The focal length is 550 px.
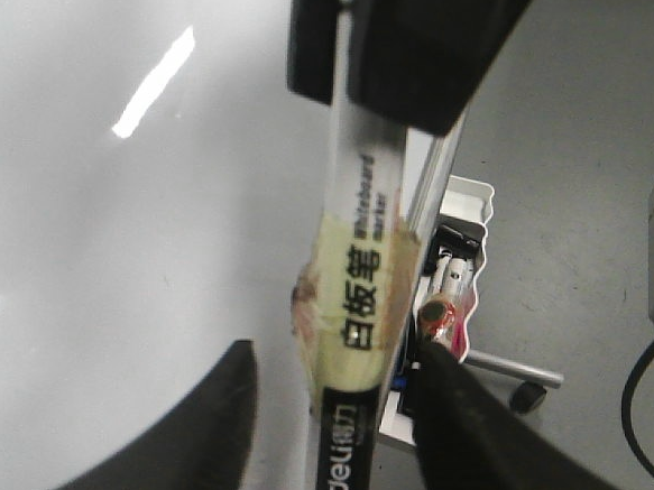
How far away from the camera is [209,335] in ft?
0.625

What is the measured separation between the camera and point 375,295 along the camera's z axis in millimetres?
94

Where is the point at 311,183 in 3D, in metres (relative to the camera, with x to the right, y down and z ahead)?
(-0.007, -0.026, 0.234)

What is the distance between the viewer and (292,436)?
0.683 ft

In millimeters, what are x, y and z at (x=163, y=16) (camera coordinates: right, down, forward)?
(-58, -81, 196)

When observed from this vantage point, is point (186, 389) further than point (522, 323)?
No

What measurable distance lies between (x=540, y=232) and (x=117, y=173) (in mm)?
1309

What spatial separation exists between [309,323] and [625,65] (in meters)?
1.884

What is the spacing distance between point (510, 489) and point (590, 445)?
117.8 cm

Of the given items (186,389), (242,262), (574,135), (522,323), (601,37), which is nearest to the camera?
(186,389)

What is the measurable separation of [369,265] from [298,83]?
35 millimetres

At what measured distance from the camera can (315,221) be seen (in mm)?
233

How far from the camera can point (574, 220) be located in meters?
1.364

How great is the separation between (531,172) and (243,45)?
4.467ft

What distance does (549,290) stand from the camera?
126.1 centimetres

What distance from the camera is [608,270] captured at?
128.5 centimetres

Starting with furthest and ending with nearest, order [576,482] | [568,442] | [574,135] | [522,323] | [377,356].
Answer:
[574,135], [522,323], [568,442], [377,356], [576,482]

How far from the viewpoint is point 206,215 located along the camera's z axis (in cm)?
19.7

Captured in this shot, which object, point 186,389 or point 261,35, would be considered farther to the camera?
point 261,35

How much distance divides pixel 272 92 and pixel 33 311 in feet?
0.401

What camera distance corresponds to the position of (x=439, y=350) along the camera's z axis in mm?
109

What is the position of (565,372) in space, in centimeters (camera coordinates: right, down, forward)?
(49.6, 26.5, 116.0)

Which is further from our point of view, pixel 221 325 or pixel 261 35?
pixel 261 35
